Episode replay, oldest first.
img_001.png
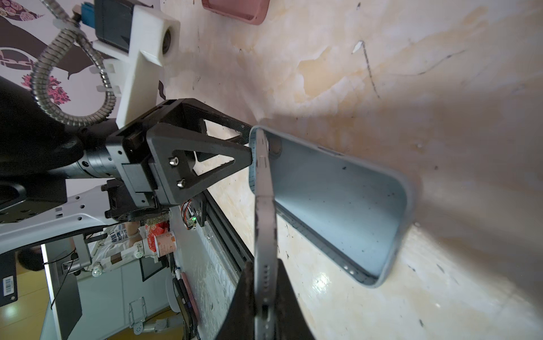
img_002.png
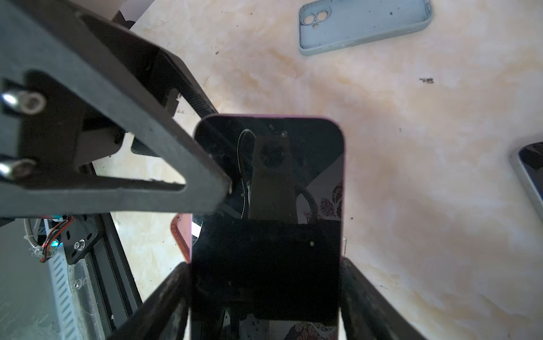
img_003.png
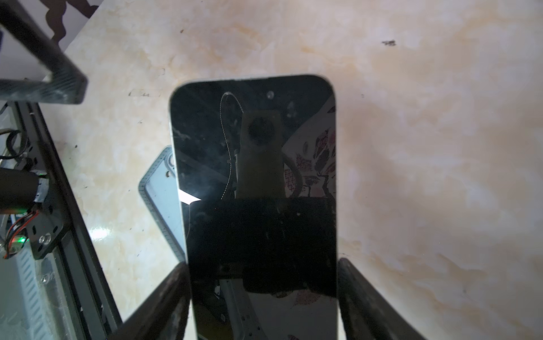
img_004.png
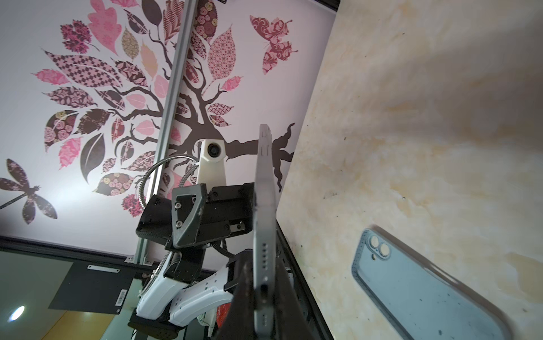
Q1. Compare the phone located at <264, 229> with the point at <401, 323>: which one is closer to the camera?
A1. the phone located at <264, 229>

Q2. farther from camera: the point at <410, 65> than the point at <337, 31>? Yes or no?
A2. no

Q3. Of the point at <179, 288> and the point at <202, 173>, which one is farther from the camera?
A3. the point at <179, 288>

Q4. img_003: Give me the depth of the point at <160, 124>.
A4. 27.1 centimeters

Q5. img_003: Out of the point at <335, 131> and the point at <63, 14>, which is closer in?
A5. the point at <335, 131>

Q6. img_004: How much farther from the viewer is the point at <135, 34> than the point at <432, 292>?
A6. 39.6 centimeters

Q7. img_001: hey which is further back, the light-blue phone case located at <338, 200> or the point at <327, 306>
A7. the point at <327, 306>

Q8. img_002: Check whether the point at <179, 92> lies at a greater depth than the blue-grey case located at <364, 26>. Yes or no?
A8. no

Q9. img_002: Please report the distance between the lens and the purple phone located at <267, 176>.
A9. 8.8 centimeters

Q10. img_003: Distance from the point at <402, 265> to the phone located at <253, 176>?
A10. 15.1 centimeters

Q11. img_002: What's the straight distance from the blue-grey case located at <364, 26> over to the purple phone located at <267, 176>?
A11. 25.6 centimeters

